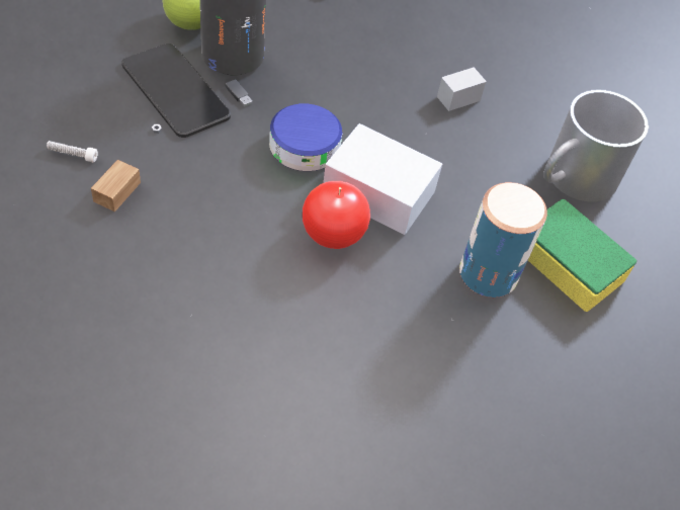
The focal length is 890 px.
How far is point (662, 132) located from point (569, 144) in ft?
0.739

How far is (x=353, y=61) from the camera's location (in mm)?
1174

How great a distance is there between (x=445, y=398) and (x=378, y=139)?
0.314 metres

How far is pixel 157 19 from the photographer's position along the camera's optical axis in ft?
3.884

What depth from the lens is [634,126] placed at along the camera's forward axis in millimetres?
1042

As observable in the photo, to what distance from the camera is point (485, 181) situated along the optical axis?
1069 mm

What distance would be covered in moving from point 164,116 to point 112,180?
127 mm

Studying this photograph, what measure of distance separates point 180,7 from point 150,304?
1.378 feet

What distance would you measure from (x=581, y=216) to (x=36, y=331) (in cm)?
59.4

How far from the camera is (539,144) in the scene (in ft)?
3.662

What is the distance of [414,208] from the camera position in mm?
984

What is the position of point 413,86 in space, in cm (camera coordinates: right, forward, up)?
(9.6, 115.7, 22.0)

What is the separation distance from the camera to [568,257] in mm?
959

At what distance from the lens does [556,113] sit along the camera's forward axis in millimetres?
1153

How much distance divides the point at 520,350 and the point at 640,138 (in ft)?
0.941

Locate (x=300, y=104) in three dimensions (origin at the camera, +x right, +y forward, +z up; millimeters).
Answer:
(-48, 1065, 180)

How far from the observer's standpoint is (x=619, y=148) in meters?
0.991

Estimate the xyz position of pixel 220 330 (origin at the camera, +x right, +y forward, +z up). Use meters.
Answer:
(-0.122, 0.909, -0.077)
